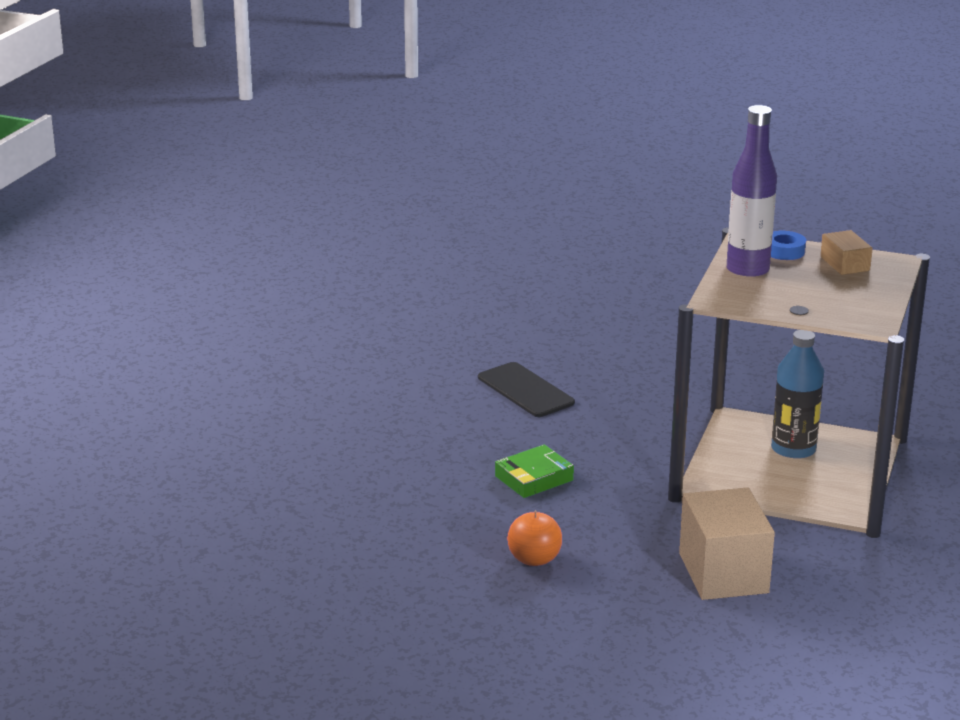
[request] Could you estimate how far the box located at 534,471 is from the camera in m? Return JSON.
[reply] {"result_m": 2.68}
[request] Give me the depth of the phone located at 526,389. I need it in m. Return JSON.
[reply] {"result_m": 2.93}
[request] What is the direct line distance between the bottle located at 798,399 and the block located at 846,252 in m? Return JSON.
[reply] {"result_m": 0.23}
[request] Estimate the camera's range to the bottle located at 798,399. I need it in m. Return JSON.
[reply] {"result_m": 2.70}
